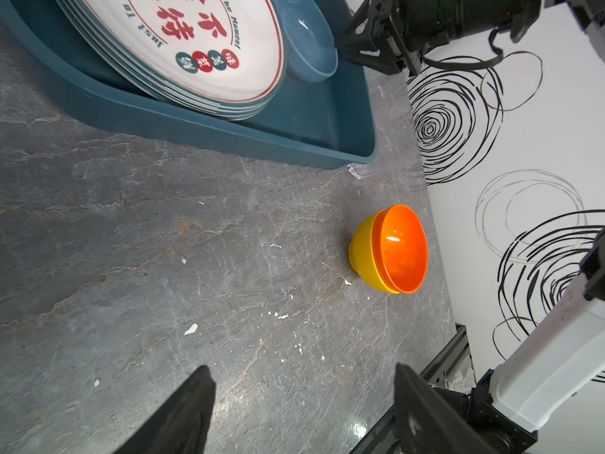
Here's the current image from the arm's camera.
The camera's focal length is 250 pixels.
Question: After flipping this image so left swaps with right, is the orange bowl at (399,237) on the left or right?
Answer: left

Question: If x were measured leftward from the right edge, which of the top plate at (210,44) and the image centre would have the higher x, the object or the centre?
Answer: the object

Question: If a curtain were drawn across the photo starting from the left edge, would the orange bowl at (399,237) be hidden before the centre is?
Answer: no

